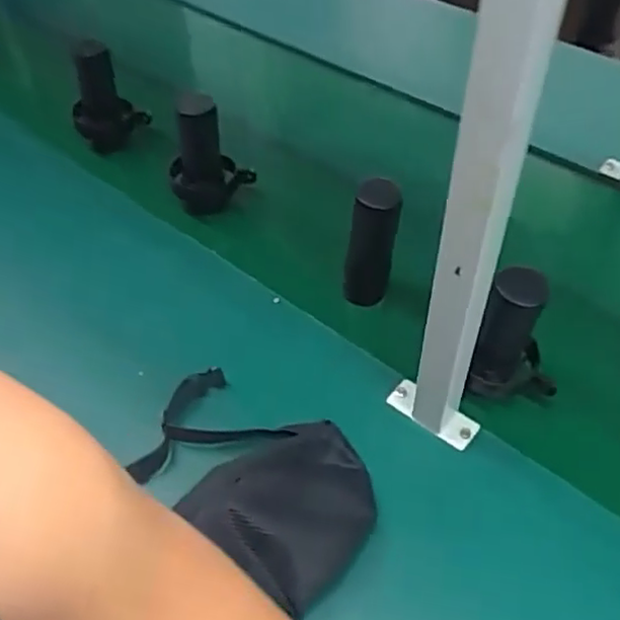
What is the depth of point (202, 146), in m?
0.881
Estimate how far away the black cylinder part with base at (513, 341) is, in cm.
69.6
